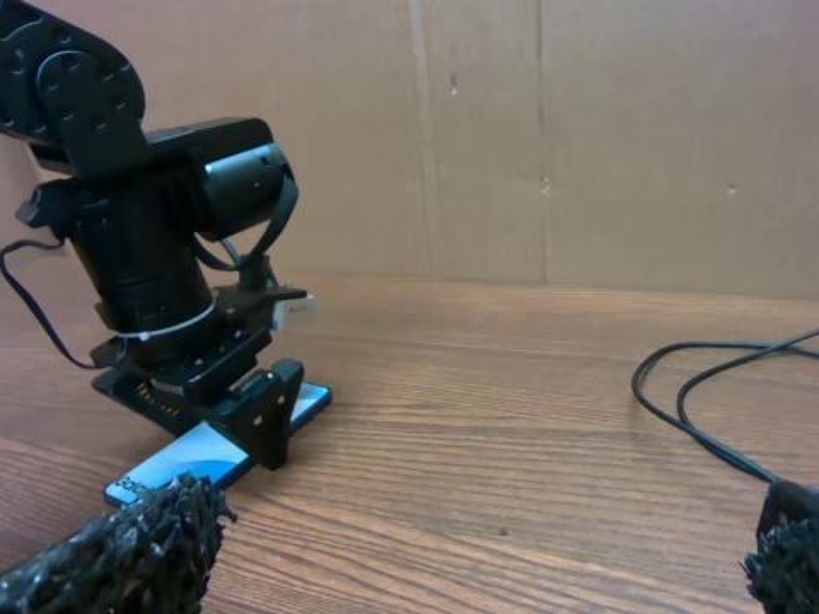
gripper has to go left to reach the phone? -> Yep.
the depth at the phone in cm? Number only. -> 38.9
